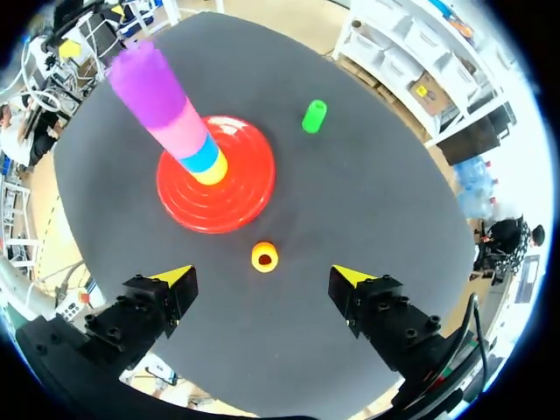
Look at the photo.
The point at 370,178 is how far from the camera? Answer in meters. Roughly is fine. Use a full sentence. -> From the lens, the point at 370,178 is about 0.26 meters away.
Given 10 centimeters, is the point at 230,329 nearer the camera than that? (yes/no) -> no
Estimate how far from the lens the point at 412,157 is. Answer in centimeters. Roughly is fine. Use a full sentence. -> Measured from the camera, the point at 412,157 is 27 centimeters away.
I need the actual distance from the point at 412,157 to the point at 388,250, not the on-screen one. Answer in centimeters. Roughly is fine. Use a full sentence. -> The point at 412,157 and the point at 388,250 sit about 19 centimeters from each other.
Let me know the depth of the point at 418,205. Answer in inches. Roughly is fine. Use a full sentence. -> The point at 418,205 is at a depth of 10 inches.
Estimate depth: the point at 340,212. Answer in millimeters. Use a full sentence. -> From the lens, the point at 340,212 is about 253 millimeters away.
